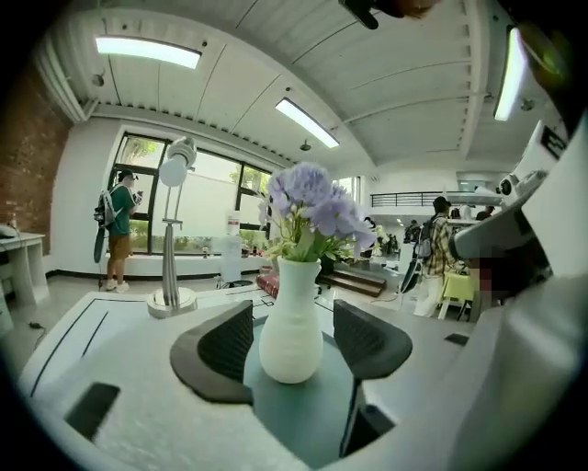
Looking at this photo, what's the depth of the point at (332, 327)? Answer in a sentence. The point at (332, 327) has a depth from the camera of 33.2 centimeters.
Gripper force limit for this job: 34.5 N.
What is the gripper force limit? The gripper force limit is 34.5 N.
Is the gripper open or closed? Open
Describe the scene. A white vase of purple flowers stands on a table between two dark gripper jaws. Behind it is a bright room with large windows, a silver desk lamp and a few people standing around. Long ceiling lights and a brick wall on the left are also visible.
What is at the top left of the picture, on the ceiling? A fluorescent light
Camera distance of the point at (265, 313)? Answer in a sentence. In this image, the depth of the point at (265, 313) is roughly 38.2 centimeters.
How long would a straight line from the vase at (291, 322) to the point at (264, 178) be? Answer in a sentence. The point at (264, 178) lies at a distance from the vase at (291, 322) of about 366.1 centimeters.
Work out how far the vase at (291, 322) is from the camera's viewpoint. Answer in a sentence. The depth of the vase at (291, 322) is 14.1 centimeters.
